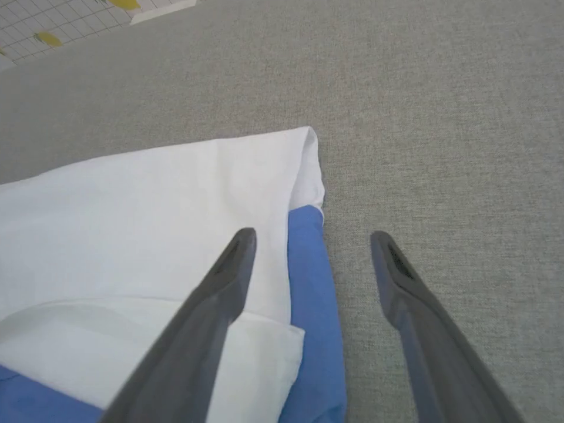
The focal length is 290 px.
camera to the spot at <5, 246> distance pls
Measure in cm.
21.1 centimetres
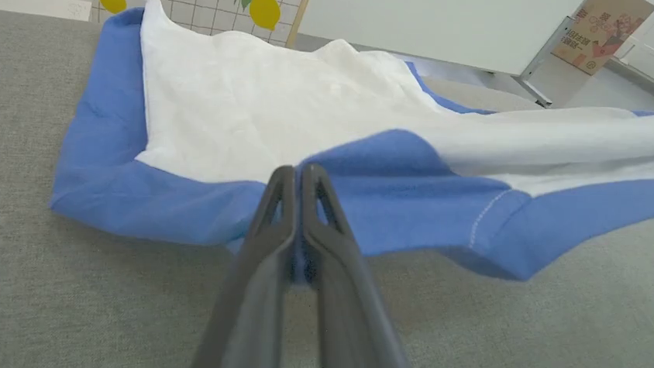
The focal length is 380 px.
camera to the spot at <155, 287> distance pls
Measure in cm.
19.2 centimetres
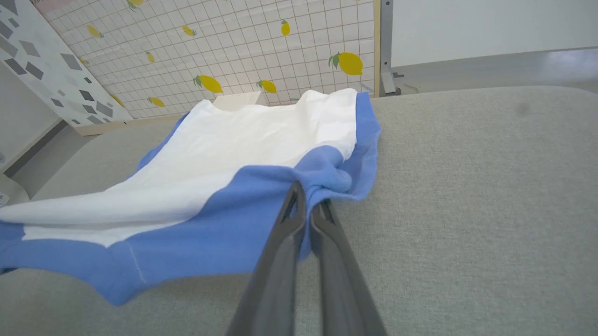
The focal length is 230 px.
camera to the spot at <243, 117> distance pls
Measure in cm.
42.9 centimetres
